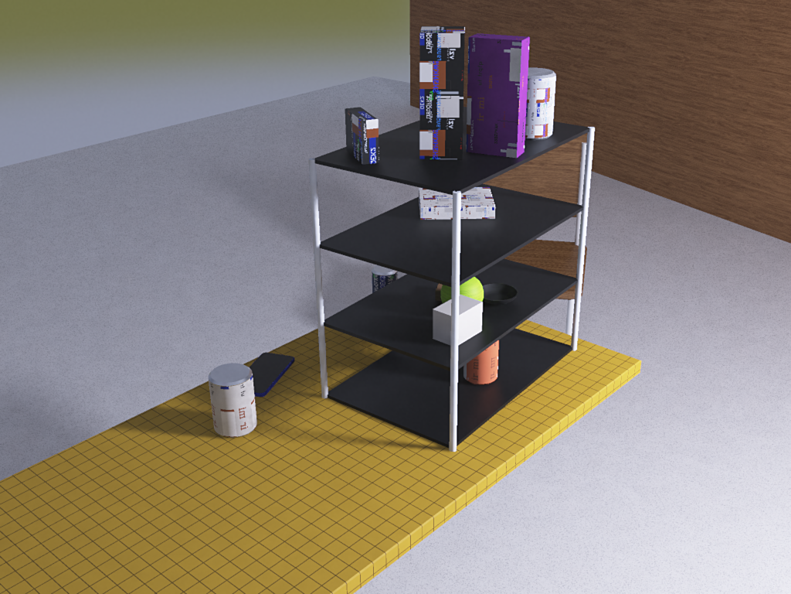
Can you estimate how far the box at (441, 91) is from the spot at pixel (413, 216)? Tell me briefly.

About 0.30 m apart.

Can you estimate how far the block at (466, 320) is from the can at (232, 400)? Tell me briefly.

About 0.41 m apart.

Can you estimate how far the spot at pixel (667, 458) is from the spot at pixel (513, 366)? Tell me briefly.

About 1.27 m apart.

